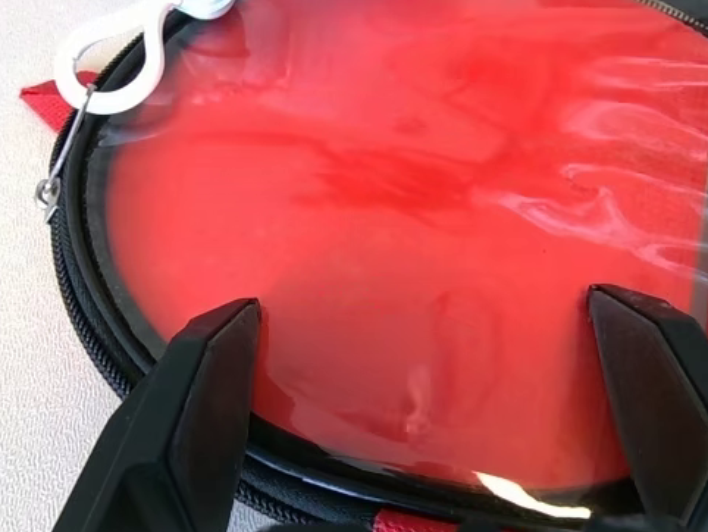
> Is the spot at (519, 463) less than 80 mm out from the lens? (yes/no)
No.
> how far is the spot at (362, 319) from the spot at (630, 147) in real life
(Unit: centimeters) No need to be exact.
Around 8 cm.
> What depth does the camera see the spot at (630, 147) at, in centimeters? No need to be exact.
It's 15 cm away.
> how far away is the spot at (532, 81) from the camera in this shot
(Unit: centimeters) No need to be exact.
The spot at (532, 81) sits about 16 cm away.
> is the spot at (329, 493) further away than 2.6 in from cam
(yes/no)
Yes.
